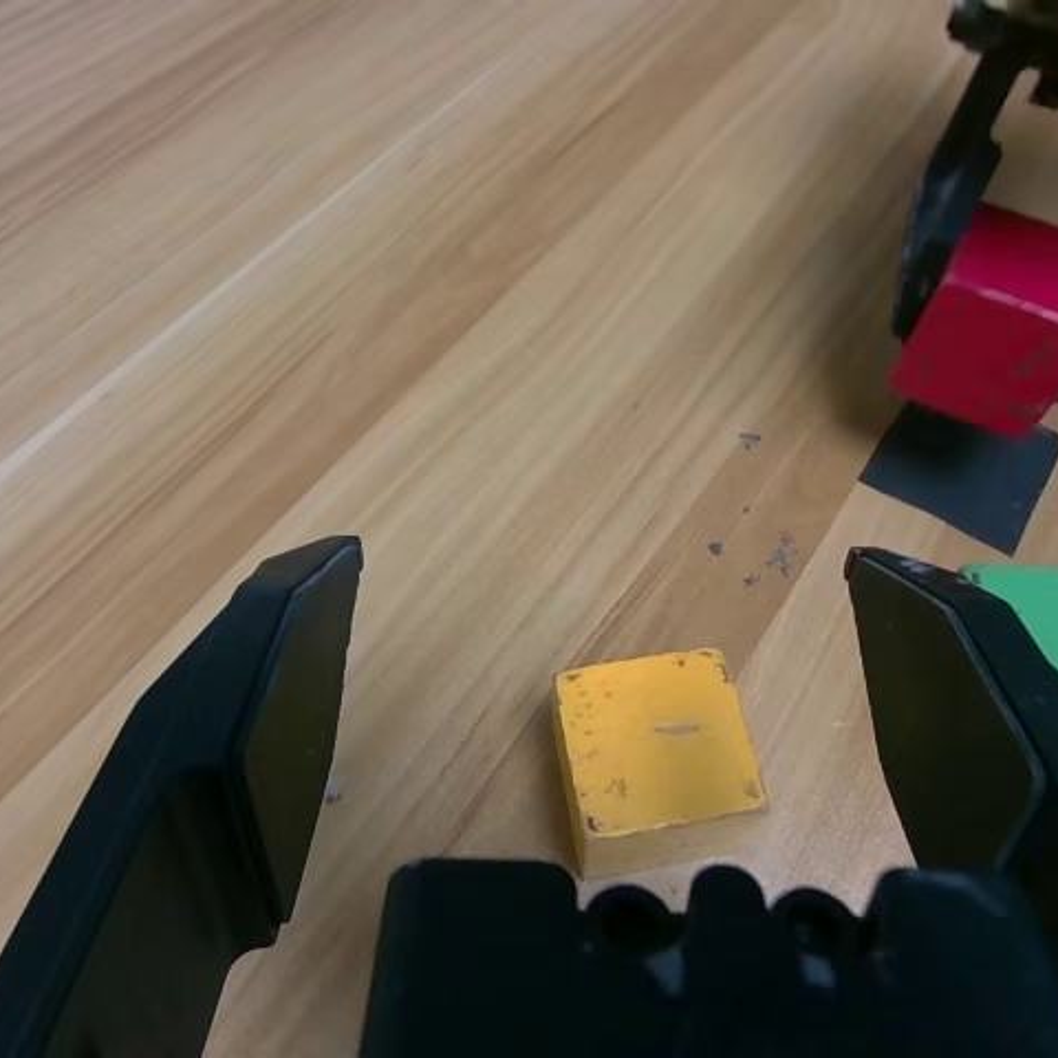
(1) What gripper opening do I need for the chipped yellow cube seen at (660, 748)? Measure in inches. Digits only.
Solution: 1.6
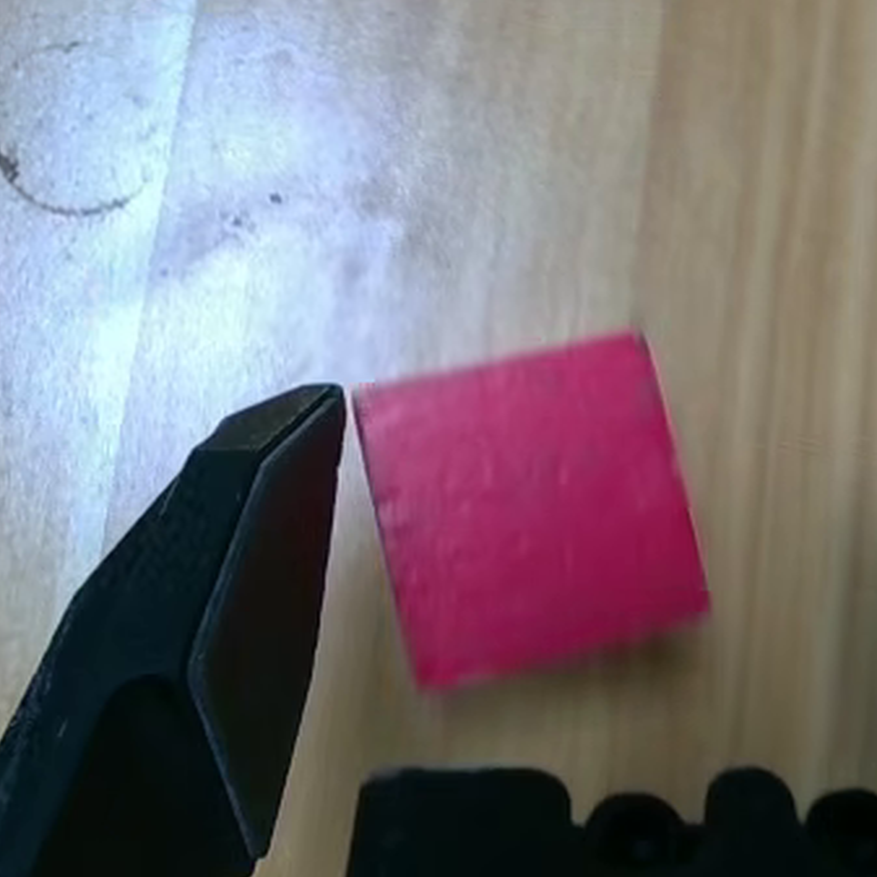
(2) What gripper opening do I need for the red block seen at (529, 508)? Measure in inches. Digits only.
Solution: 1.5
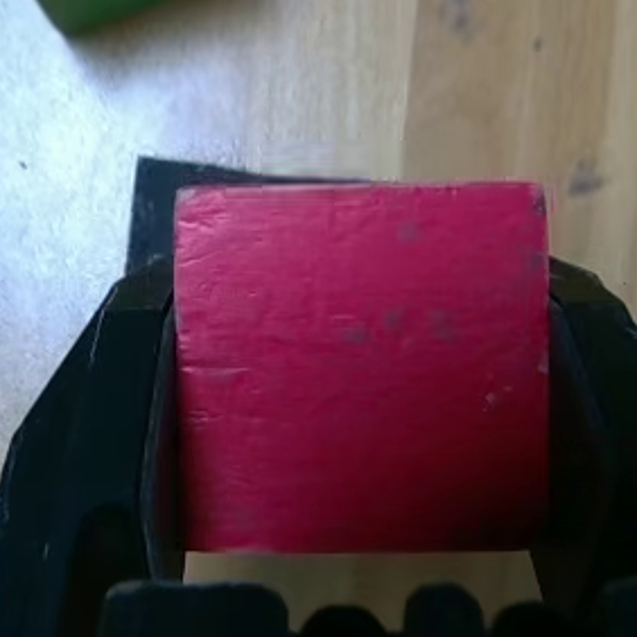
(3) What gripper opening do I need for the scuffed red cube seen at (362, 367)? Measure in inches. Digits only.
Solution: 1.6
